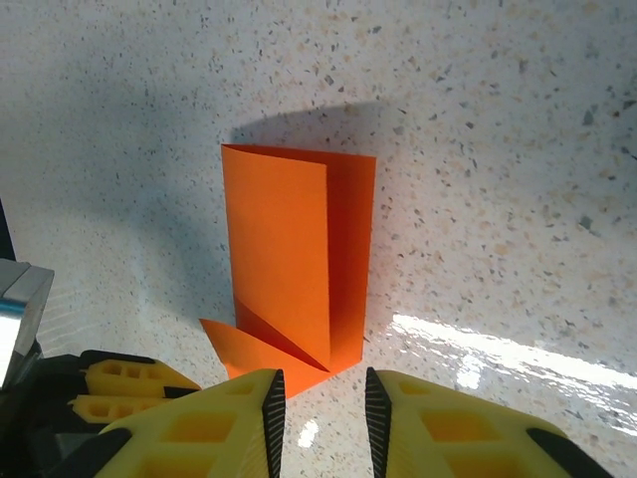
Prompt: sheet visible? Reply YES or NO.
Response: YES

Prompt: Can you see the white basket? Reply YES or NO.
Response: NO

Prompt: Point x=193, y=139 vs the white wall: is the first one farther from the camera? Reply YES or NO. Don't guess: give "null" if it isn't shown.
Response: null

